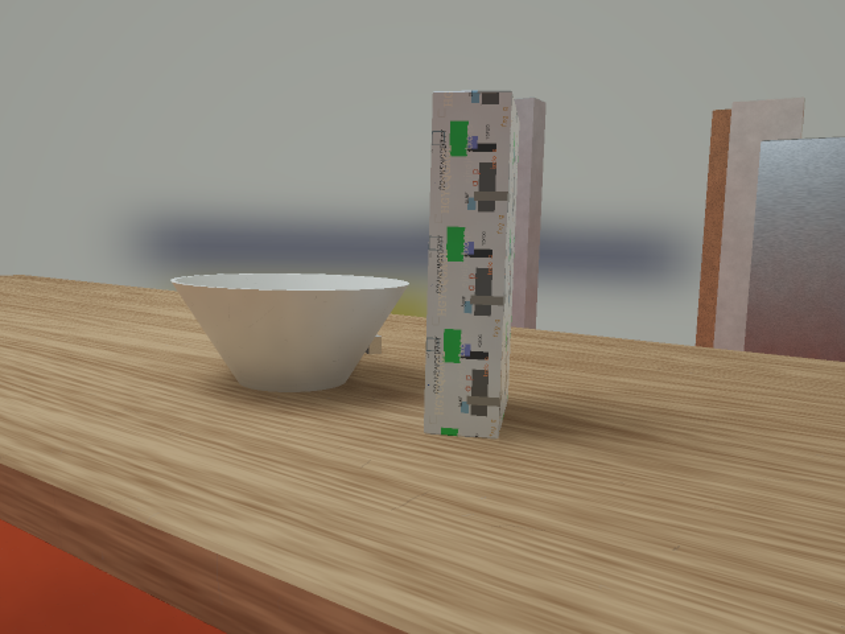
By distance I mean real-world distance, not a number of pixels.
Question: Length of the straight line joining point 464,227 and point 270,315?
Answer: Approx. 5 in.

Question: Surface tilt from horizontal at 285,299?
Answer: Approx. 59°.

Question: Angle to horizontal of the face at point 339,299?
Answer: Approx. 59°.

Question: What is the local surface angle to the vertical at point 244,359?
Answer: Approx. 32°.

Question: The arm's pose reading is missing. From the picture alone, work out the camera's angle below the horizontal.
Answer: Approx. 7°.

